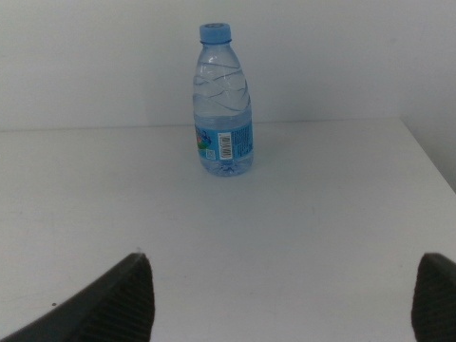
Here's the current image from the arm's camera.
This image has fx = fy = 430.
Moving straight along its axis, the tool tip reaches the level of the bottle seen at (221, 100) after 0.360 meters.
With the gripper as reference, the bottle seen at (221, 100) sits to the left.
